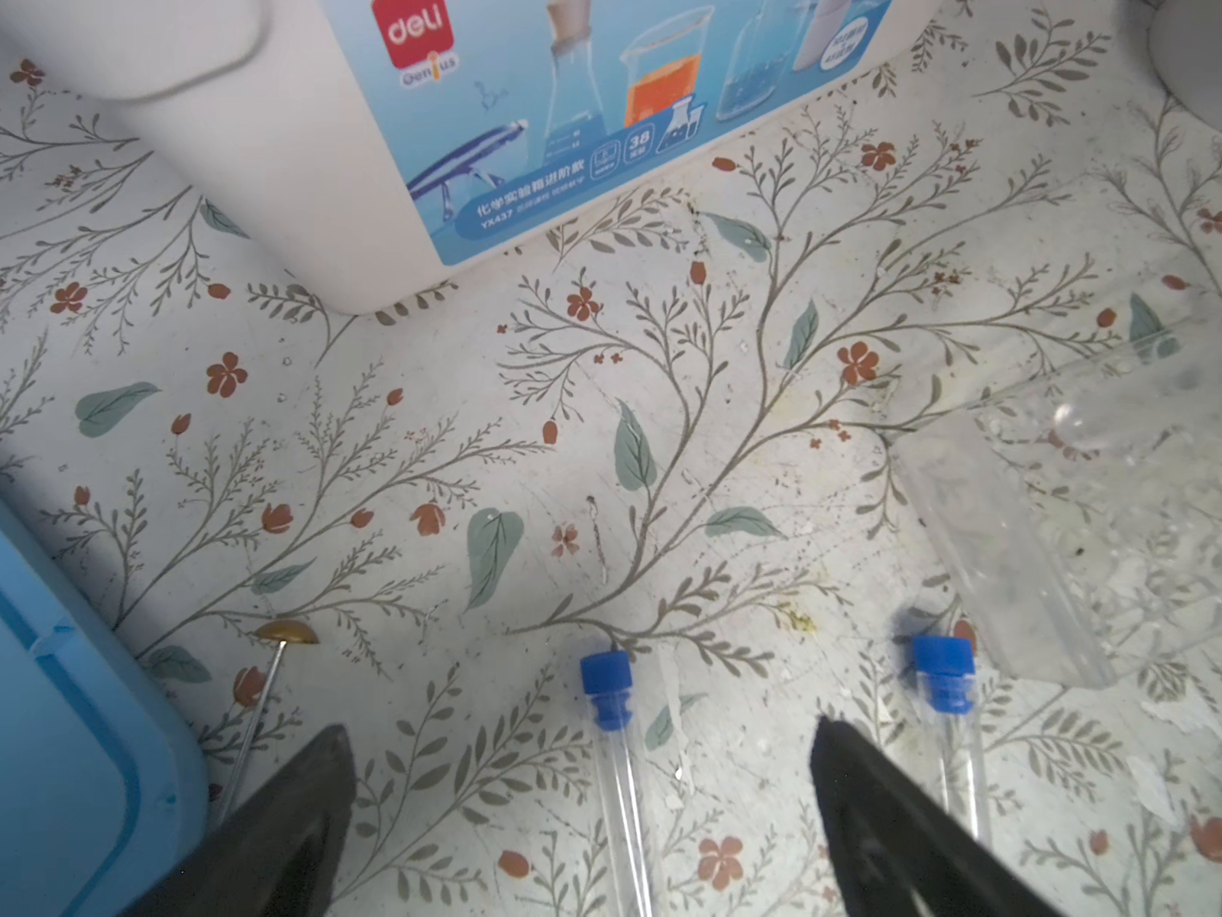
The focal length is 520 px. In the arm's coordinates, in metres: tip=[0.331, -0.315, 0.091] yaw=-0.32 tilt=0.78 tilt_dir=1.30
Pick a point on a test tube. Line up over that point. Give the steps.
Test tube: pixel (606, 666)
Spot straight below the gripper: (589, 707)
Offset right in the image: about 0.005 m
Offset up in the image: about 0.011 m
Image right, in the arm's axes = (cos(yaw), sin(yaw)) = (cos(-0.32), sin(-0.32)) = (0.949, -0.315)
Image up, in the arm's axes = (-sin(yaw), cos(yaw)) = (0.315, 0.949)
Move = offset right * image right + offset up * image up = 0.005 * (0.949, -0.315) + 0.011 * (0.315, 0.949) = (0.008, 0.009) m
Target = tip + move = (0.331, -0.315) + (0.008, 0.009) = (0.339, -0.306) m
Distance to move = sqrt(0.008^2 + 0.009^2) = 0.012 m
Lined up already (within 0.02 m)? 0.012 < 0.02, so yes
